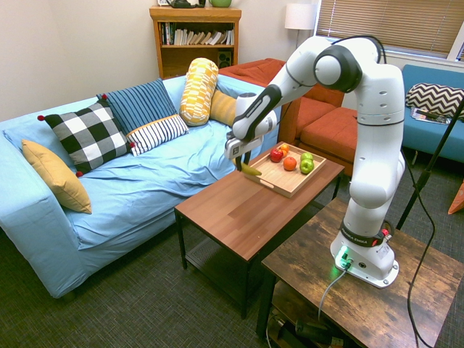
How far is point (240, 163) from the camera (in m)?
1.251
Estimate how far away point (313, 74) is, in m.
0.822
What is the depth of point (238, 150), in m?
1.186
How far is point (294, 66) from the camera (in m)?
0.830
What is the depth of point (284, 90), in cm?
87.6
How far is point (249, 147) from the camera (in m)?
1.231
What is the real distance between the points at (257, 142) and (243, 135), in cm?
25.3
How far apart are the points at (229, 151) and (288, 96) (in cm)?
35.8
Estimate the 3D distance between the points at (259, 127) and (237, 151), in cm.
20.1
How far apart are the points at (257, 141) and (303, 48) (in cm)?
50.5
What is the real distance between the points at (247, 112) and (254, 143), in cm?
28.5
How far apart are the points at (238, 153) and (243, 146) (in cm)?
3.8
